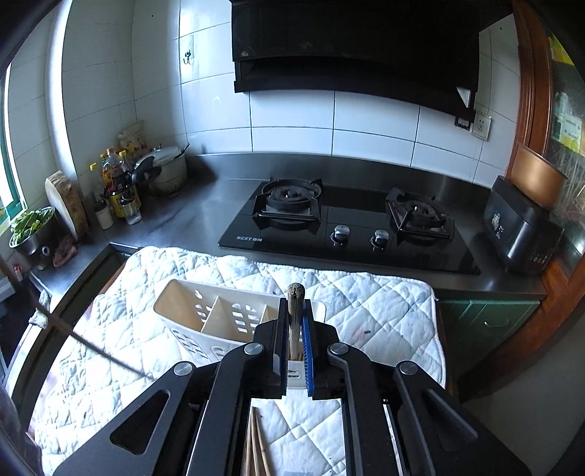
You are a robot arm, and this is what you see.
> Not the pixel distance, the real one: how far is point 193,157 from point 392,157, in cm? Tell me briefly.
About 85.5cm.
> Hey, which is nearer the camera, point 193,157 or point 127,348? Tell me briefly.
Point 127,348.
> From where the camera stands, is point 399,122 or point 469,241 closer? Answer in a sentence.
Point 469,241 sits closer.
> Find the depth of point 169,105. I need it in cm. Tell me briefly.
Maybe 76.8cm.
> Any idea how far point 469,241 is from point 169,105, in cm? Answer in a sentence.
I'd say 133.1cm.
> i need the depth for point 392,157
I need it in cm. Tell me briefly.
About 77.2cm.
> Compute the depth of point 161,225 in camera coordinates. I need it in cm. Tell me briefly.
Depth: 66.1cm.
